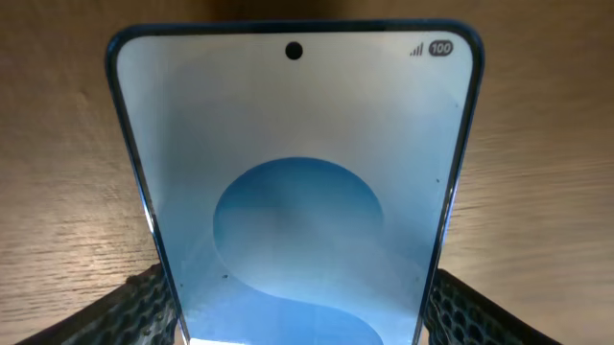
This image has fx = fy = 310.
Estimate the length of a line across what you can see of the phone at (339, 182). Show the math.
Real span ≈ 7.5 cm
Edge pixels: (137, 182), (456, 182)
Apparent span = 456 - 137 = 319 px
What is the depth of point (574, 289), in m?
0.158
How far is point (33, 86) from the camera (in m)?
0.087
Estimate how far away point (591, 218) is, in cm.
13.6
